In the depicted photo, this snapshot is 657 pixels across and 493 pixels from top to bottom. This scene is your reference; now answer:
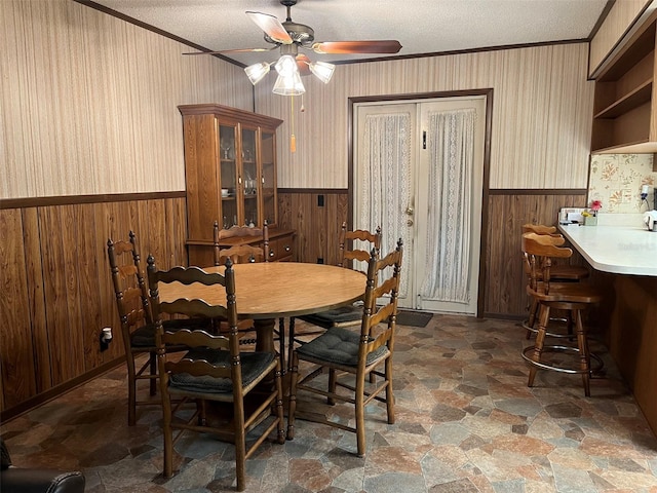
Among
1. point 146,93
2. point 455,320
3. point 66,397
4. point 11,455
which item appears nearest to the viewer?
point 11,455

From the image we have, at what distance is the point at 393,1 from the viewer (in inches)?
128

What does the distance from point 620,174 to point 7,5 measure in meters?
4.60

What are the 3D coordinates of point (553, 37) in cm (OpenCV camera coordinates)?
(191, -177, 409)

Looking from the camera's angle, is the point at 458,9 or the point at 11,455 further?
the point at 458,9

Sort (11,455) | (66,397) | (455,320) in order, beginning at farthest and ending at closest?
(455,320)
(66,397)
(11,455)

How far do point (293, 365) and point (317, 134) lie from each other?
3076mm

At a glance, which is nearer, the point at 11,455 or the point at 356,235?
the point at 11,455

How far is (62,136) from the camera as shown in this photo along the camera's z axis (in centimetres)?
304

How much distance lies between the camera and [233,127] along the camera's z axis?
14.2 ft

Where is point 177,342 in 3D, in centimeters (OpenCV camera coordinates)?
(-65, 41, 207)

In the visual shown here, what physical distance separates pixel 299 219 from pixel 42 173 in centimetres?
277

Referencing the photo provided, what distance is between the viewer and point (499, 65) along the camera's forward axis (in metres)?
4.39

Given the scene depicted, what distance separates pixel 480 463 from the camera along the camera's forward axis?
2.33 meters

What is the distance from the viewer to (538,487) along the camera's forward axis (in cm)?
215

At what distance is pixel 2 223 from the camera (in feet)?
8.78

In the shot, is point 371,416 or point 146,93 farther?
point 146,93

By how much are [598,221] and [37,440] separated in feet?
14.5

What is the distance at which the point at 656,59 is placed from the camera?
2.67m

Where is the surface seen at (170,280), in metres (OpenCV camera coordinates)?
(-0.66, 0.14, 2.04)

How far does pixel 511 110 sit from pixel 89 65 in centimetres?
347

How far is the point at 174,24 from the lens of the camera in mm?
3688

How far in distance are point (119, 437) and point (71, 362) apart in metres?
0.86
